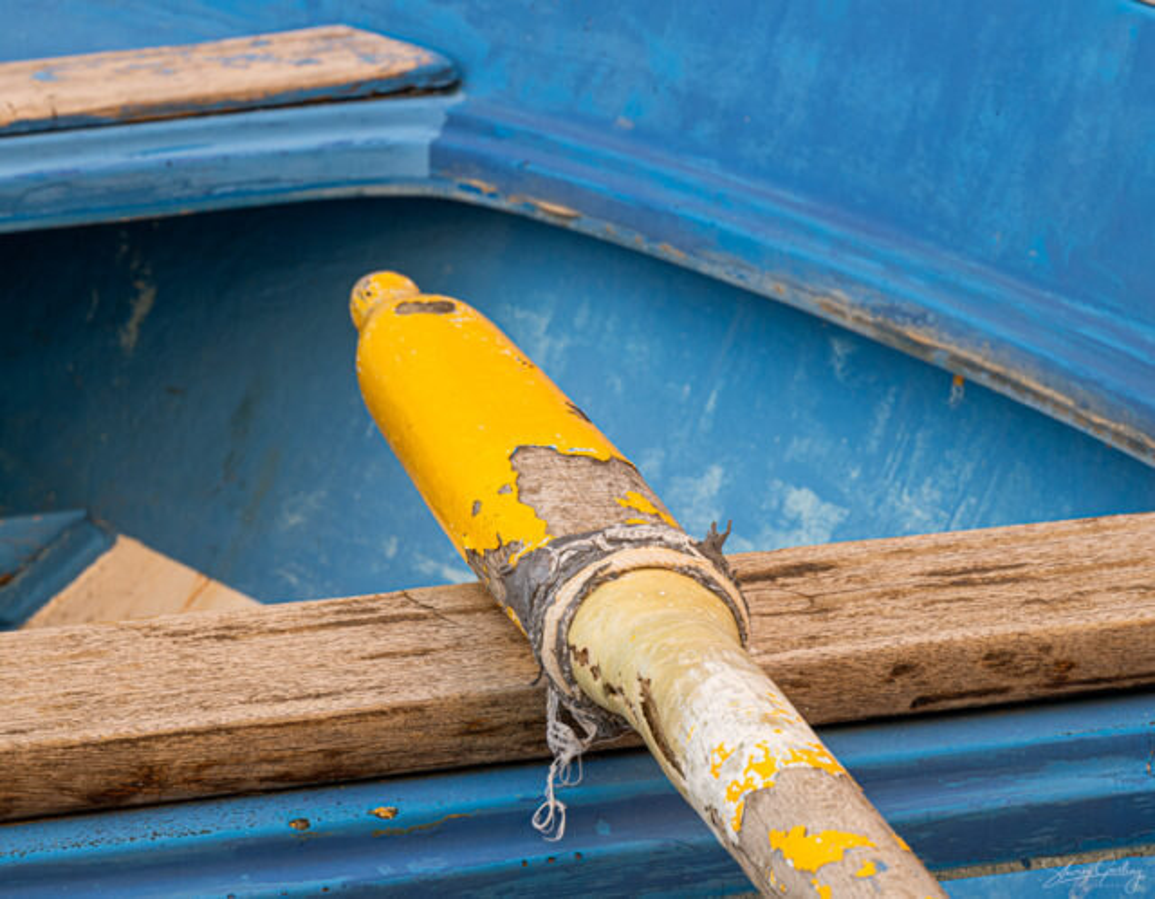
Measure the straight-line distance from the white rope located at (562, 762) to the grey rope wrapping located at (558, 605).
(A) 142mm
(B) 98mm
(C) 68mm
(C) 68mm

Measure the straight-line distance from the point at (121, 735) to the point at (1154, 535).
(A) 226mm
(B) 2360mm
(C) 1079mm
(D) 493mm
(D) 493mm

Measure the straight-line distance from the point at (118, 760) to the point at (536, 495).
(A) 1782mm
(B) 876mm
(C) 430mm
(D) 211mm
(D) 211mm

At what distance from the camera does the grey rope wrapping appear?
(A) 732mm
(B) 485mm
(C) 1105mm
(A) 732mm

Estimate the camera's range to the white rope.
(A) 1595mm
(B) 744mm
(B) 744mm

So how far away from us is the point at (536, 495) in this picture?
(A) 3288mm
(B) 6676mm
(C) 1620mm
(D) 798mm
(D) 798mm

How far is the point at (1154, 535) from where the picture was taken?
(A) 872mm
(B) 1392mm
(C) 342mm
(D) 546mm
(A) 872mm

